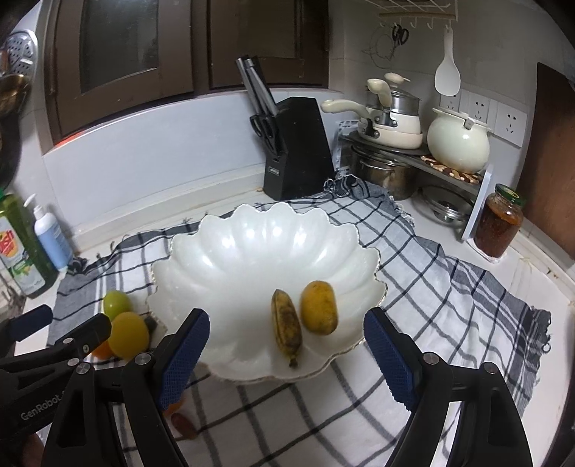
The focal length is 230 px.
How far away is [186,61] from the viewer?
1.177 feet

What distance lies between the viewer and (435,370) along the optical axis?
0.192ft

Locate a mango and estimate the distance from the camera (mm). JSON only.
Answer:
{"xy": [318, 308], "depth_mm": 247}

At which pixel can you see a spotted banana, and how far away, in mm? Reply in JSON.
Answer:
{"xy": [287, 326], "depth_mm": 237}

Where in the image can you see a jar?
(496, 225)

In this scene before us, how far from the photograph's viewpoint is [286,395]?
0.201 m

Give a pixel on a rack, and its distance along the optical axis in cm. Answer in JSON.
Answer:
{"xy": [447, 171], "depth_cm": 39.3}

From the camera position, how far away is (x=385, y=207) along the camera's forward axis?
48.9 centimetres

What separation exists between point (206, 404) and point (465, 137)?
0.612m

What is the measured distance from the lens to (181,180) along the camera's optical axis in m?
0.487

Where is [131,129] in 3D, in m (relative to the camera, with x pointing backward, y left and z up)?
(-0.364, 0.314, 0.218)

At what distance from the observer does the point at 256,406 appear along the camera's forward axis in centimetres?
18.9

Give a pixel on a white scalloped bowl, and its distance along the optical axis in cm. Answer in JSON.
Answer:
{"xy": [252, 243], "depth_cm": 37.1}

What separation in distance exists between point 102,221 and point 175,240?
0.281m

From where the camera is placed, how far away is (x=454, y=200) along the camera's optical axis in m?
0.476

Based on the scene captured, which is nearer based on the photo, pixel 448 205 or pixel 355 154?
pixel 448 205

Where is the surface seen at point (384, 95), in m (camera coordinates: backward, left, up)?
(-0.389, -0.197, 0.286)

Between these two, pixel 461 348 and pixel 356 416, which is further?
pixel 461 348

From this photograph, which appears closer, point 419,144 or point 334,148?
point 419,144

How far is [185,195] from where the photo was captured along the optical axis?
0.494m

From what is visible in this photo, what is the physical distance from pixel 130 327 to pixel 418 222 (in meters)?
0.565

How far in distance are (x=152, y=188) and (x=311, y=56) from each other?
0.561 metres
